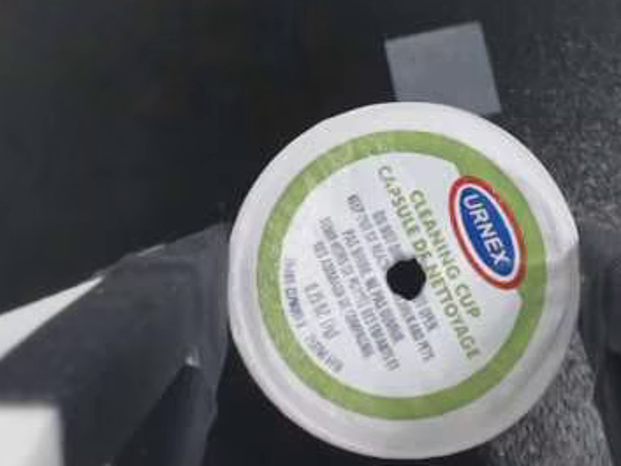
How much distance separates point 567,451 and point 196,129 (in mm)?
89

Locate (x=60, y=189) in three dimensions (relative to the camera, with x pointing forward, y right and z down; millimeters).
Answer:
(212, -46, -8)

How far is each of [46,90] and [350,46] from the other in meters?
0.06

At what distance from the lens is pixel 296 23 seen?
0.697ft

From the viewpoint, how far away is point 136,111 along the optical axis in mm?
213

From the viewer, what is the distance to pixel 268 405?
20.1cm

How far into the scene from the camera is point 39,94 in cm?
21.6

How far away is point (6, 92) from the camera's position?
216 mm

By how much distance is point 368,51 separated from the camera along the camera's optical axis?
210 millimetres

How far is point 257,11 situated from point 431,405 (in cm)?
10.9

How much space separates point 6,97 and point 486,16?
91 millimetres

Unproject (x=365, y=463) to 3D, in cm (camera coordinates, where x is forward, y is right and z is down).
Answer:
(19.7, 1.0, 4.0)

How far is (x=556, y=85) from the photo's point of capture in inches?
8.06

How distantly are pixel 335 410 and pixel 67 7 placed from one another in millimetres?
120

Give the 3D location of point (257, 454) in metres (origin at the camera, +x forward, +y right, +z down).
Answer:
(0.200, -0.009, 0.039)

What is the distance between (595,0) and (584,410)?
0.08 metres

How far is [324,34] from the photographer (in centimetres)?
21.1

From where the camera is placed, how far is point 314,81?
0.21 m
